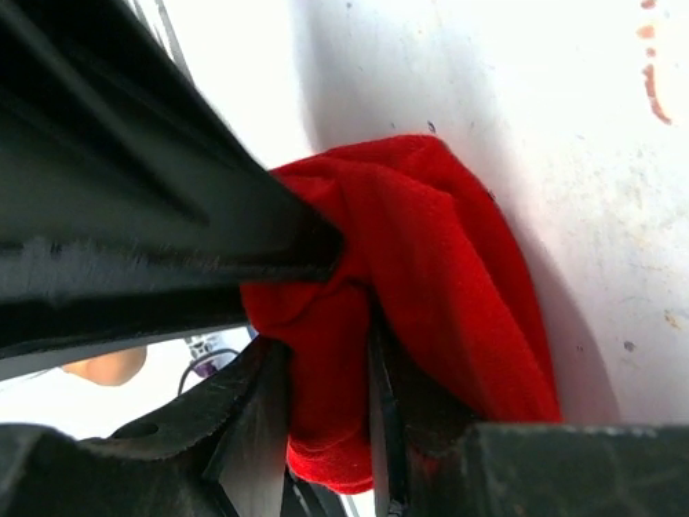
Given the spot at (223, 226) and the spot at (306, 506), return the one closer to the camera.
the spot at (223, 226)

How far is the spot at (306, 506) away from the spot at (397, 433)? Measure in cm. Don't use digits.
twenty-nine centimetres

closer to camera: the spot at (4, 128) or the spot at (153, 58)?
the spot at (4, 128)

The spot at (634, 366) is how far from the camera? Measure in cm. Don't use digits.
eight centimetres

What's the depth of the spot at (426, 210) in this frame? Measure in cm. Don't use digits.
nine centimetres

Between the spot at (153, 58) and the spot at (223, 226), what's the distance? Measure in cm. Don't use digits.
four centimetres

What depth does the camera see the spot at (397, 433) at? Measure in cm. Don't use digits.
seven centimetres

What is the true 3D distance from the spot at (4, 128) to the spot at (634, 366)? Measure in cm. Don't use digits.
ten centimetres

